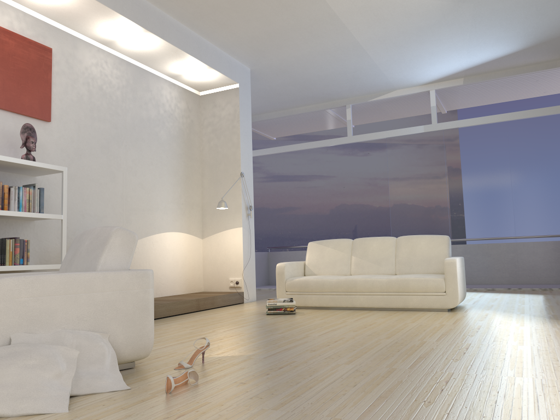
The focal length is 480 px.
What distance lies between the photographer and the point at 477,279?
26.1ft

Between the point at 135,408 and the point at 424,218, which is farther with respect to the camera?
the point at 424,218

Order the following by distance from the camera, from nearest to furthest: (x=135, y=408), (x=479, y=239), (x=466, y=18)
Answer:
(x=135, y=408) → (x=466, y=18) → (x=479, y=239)

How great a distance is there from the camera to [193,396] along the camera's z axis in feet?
7.31

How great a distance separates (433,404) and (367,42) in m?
5.75

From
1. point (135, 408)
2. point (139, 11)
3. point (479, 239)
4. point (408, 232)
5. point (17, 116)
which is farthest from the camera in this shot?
point (408, 232)

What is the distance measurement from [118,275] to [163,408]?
0.92 m

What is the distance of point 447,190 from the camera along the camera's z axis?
8.27 metres

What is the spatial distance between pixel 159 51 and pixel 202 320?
3351 millimetres

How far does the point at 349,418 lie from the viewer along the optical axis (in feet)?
6.10

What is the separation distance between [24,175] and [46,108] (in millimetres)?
751

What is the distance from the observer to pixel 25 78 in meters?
4.82

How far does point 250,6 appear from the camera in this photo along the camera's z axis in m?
5.72

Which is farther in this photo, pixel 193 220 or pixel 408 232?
pixel 408 232

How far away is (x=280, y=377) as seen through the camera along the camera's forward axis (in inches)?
100

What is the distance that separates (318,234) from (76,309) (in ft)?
38.0

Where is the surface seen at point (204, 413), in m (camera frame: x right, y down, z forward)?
(-0.31, 0.83, 1.98)

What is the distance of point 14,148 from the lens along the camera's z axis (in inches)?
185

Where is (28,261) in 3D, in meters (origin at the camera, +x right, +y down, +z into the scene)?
(-2.23, 0.45, 4.31)

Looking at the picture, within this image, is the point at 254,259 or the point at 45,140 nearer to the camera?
the point at 45,140

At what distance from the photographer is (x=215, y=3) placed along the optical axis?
5618mm

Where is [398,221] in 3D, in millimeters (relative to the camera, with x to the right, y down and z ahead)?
(2110, 199, 8602)

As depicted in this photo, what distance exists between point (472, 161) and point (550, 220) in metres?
1.51
